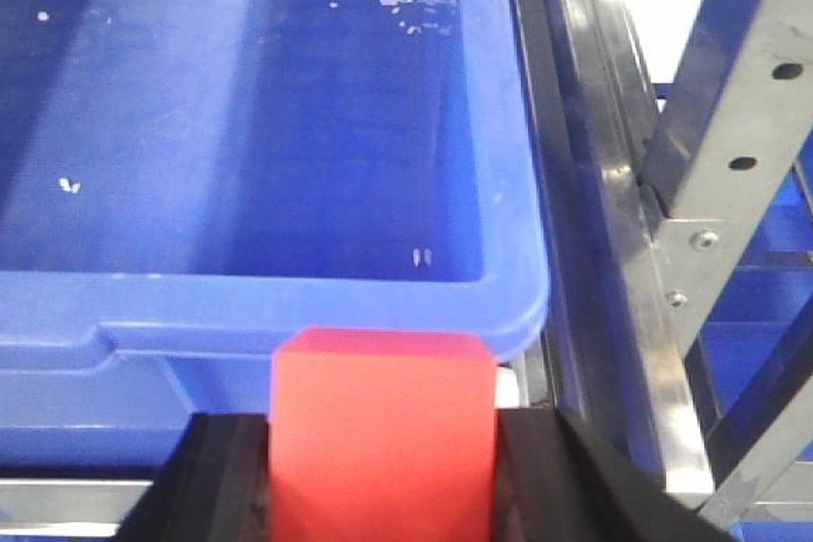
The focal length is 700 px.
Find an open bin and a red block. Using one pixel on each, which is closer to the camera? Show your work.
Open bin: at (281, 306), depth ≈ 18.1 cm
Red block: at (380, 450), depth ≈ 10.0 cm
Compare the depths: 10.0 < 18.1
Closer to the camera: red block
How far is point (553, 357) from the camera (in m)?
0.423
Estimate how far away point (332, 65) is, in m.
0.483
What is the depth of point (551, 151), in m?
0.474
